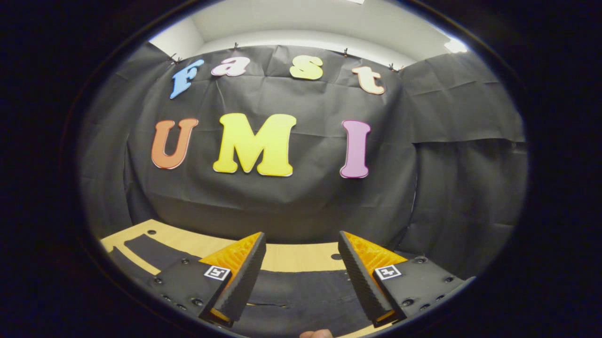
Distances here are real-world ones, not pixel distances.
Q1. Let me check the distance from the point at 284,145 to the point at 419,134. No need to be exact.
A1. About 90 cm.

Q2. how far away is the point at 391,101 from the camera in this shot
No need to be exact.
A2. It's roughly 81 cm from the lens.

Q3. Which is nearer in depth, the point at 284,145 or the point at 419,134?
A3. Pretty sure it's the point at 284,145.

Q4. Range to the point at 224,191? No need to be exact.
A4. I'd say 61 cm.

Q5. is the camera less than 31 cm away from the point at 342,149
Return a boolean.
A5. False

Q6. The point at 304,62 — depth? No need to be exact.
A6. Somewhere near 77 cm.

